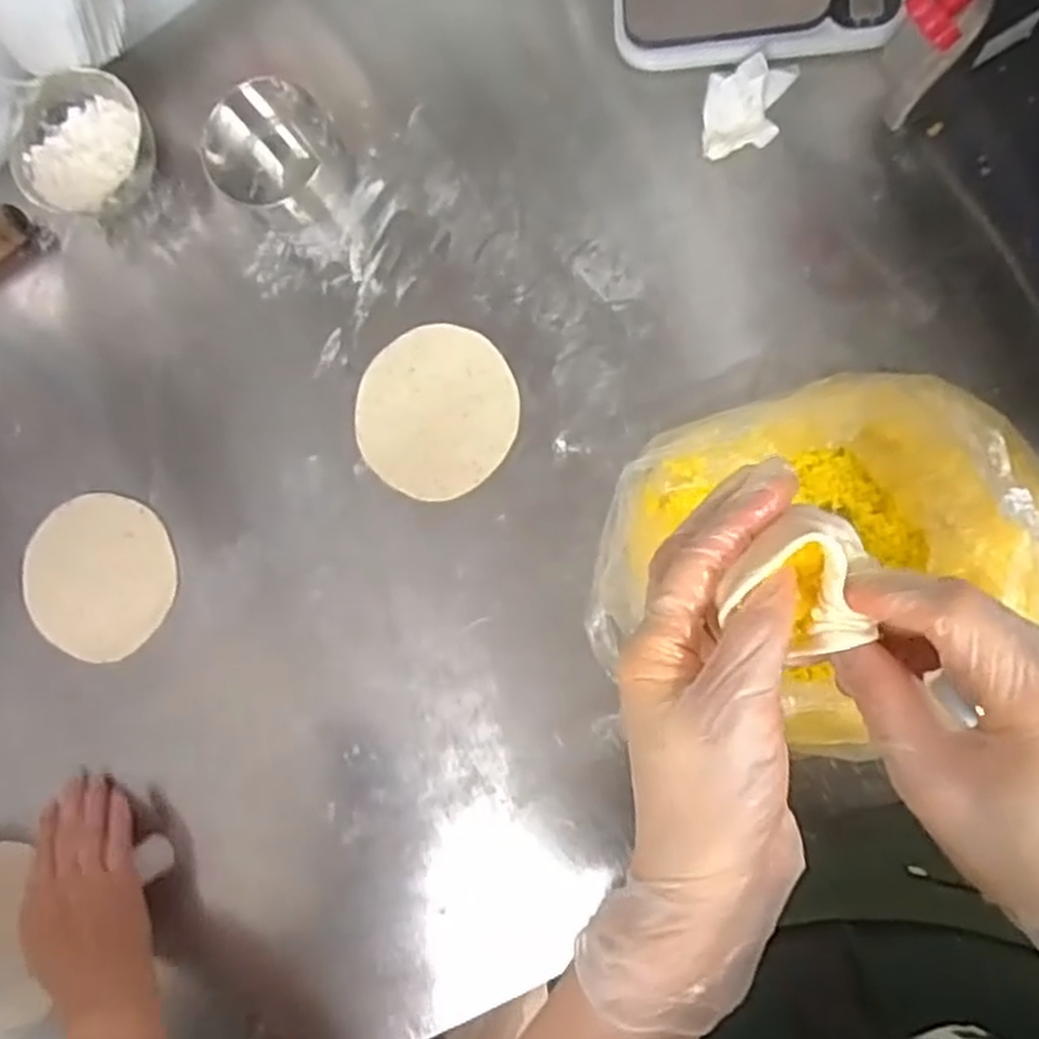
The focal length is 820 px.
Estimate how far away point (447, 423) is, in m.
0.606
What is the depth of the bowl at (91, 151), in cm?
64.1
